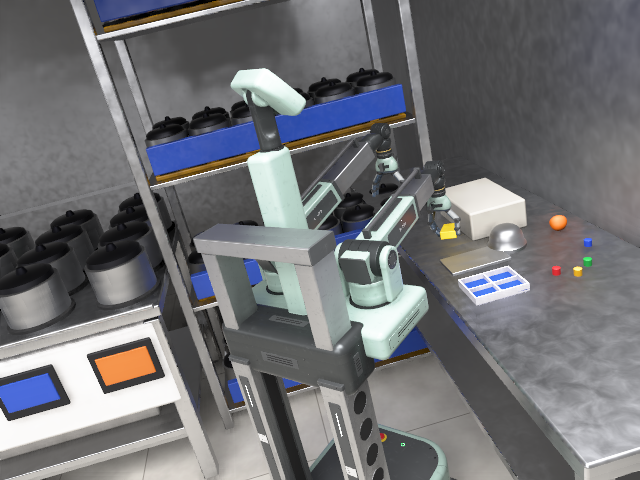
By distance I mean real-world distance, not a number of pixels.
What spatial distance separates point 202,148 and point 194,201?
8.369 ft

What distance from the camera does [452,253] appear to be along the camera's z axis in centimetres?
208.7

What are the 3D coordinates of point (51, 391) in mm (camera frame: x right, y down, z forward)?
(-1087, 613, 2222)

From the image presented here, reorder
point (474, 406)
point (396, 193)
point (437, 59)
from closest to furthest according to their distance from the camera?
point (396, 193) → point (474, 406) → point (437, 59)

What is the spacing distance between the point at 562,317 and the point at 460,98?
178.9cm

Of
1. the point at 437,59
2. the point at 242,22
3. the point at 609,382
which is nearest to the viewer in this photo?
the point at 609,382

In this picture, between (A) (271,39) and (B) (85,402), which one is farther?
(A) (271,39)

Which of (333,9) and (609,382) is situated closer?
(609,382)

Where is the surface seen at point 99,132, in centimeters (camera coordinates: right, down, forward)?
(-179.4, -87.5, 446.8)

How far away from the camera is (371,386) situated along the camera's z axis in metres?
2.89

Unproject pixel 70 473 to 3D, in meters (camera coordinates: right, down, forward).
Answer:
(-1.265, 1.184, 2.784)

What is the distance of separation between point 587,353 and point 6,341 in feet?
6.81

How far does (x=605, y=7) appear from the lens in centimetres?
171.8

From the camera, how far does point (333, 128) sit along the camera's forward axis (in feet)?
7.79

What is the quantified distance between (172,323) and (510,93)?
110.48 inches

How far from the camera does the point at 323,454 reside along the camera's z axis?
85.32 inches

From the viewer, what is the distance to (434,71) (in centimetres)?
333.0

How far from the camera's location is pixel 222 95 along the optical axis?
452.3cm

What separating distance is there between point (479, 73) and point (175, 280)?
70.14 inches

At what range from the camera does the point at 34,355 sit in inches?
86.06

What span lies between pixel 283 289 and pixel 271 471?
69.9cm

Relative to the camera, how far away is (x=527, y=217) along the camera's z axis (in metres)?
2.23

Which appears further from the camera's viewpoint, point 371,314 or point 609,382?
point 371,314
